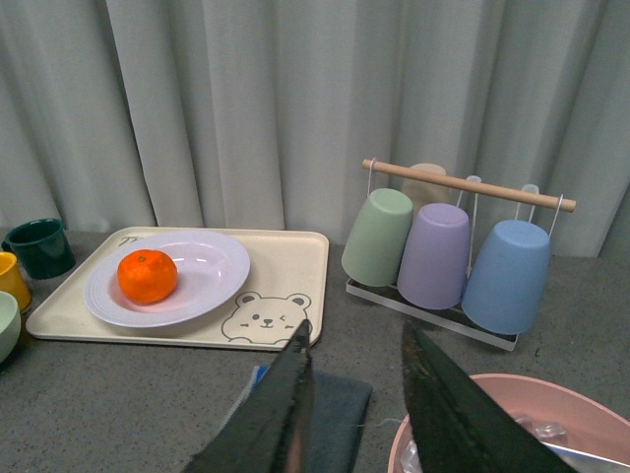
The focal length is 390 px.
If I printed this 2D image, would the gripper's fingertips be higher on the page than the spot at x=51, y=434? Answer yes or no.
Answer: yes
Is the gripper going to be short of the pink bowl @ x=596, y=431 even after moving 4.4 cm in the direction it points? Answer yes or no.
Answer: yes
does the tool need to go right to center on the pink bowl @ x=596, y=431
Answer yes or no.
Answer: yes
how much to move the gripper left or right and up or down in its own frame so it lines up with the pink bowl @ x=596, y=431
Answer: 20.0 cm right, 19.7 cm down
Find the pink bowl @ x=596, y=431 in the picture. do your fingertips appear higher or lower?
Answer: higher
